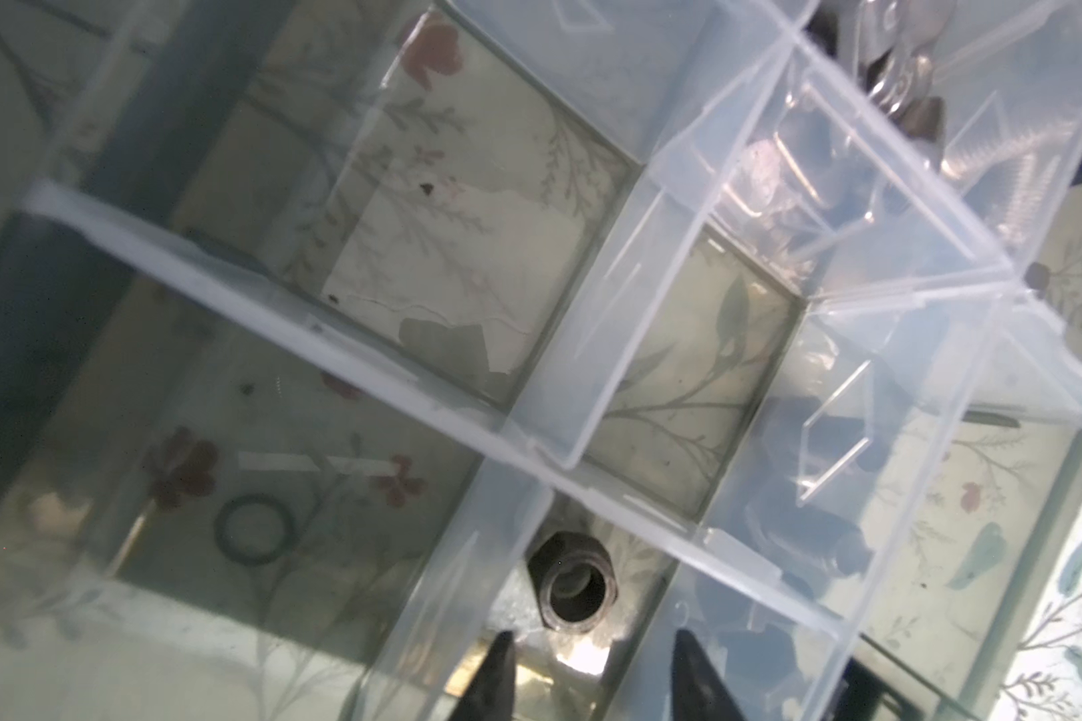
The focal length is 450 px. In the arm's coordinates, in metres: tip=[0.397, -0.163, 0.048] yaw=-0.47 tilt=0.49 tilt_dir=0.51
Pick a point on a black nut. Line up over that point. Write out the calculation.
Black nut: at (571, 569)
Going straight down, the gripper lands at: (562, 608)
Gap right in the image ≈ 0.003 m
Gap up in the image ≈ 0.007 m
Image right, in the arm's axes = (cos(yaw), sin(yaw)) = (cos(-0.47), sin(-0.47)) = (0.892, -0.453)
Image up, in the arm's axes = (-sin(yaw), cos(yaw)) = (0.453, 0.892)
Move = gap right × image right + gap up × image up = 0.003 × (0.892, -0.453) + 0.007 × (0.453, 0.892) = (0.006, 0.005) m
New position = tip + move = (0.397, -0.163) + (0.006, 0.005) = (0.403, -0.158) m
Distance to move = √(0.006² + 0.005²) = 0.008 m
Lined up before the move (within 0.02 m)? 0.008 < 0.02, so yes
